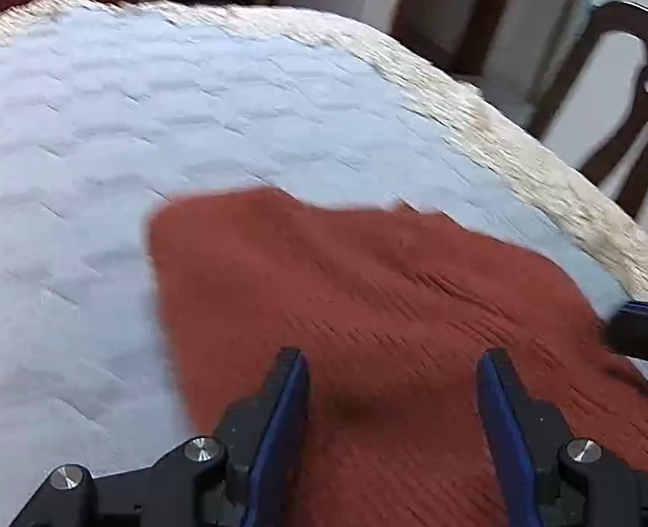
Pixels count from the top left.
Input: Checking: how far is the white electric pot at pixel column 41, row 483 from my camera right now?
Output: No white electric pot in this image
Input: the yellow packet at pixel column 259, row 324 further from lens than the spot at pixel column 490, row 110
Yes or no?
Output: No yellow packet visible
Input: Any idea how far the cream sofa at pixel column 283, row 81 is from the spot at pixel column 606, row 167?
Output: Not in this picture
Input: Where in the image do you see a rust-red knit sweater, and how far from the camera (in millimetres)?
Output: column 397, row 291, 181 millimetres
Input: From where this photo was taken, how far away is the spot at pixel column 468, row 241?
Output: 212 millimetres
